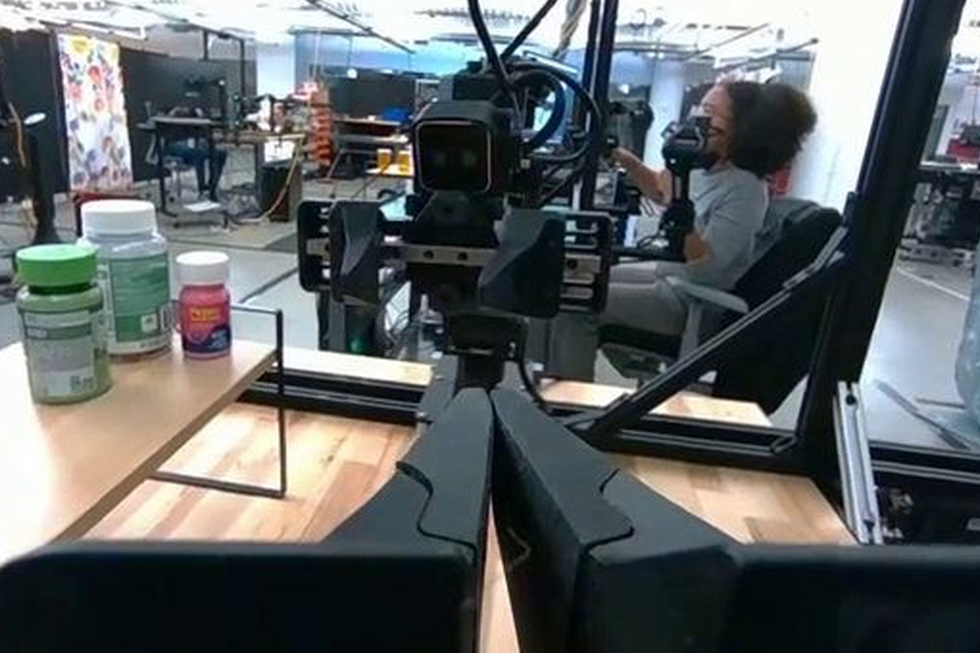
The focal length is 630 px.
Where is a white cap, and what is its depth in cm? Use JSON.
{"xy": [120, 217], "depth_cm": 44.9}
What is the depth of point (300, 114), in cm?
486.1
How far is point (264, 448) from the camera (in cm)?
65.1
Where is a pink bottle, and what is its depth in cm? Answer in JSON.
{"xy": [200, 266], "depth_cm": 47.3}
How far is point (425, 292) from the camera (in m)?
0.388
